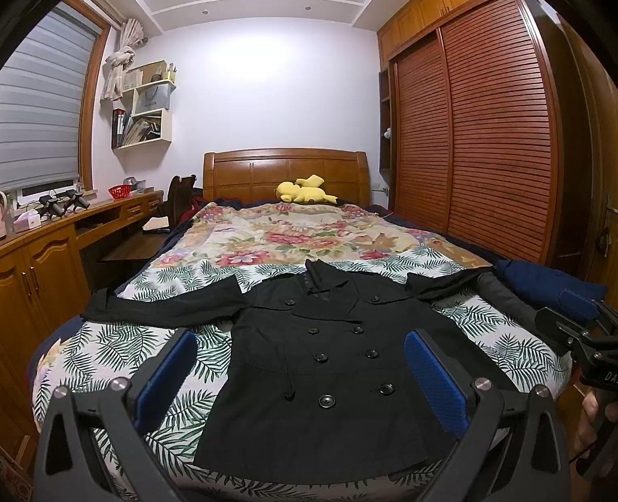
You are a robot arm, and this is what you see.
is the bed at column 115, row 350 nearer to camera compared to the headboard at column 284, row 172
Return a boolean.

True

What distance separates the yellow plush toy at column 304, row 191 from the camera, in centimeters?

Looks like 193.2 cm.

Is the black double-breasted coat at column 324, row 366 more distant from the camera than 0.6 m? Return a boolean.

False

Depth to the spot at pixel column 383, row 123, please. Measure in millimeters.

2077 mm or so.

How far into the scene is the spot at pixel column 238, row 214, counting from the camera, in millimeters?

About 1679 mm from the camera.

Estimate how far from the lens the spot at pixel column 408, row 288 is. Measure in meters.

The spot at pixel column 408, row 288 sits about 0.651 m away.

